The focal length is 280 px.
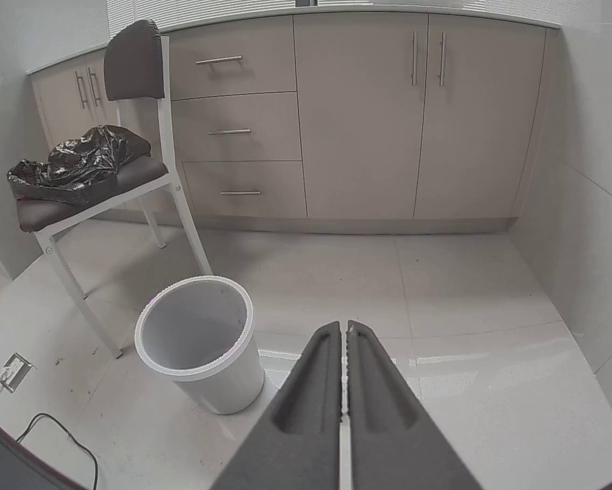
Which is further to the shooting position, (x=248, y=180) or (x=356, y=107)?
(x=248, y=180)

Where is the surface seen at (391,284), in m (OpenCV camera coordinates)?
(0.267, 0.131, 0.873)

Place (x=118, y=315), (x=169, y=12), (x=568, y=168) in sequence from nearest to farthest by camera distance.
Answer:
1. (x=568, y=168)
2. (x=118, y=315)
3. (x=169, y=12)

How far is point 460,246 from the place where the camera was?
3.182 feet

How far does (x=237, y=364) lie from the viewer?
0.509 metres

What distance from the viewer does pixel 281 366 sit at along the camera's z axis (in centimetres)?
69.8

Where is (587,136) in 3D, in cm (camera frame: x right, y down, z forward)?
(72.0, -23.5, 46.1)

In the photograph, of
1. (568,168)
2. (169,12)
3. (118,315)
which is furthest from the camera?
(169,12)

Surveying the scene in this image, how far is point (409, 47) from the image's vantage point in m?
0.588

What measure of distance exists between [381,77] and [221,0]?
36.97 inches

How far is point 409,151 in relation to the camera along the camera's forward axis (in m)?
0.779

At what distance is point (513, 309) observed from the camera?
28.20 inches

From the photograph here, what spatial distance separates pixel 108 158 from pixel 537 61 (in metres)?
1.221

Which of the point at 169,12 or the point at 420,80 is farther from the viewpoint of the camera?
the point at 169,12

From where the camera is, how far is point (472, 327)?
27.69 inches

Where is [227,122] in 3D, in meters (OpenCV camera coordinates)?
(-0.261, -0.379, 0.823)

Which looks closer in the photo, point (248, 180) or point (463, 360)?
point (463, 360)

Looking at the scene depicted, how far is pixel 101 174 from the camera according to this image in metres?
0.545

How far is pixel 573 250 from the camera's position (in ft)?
1.914

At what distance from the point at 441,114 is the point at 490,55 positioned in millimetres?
226

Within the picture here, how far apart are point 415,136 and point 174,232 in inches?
41.45

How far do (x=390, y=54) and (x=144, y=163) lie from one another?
72.6 cm

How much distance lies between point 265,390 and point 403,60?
35.83 inches
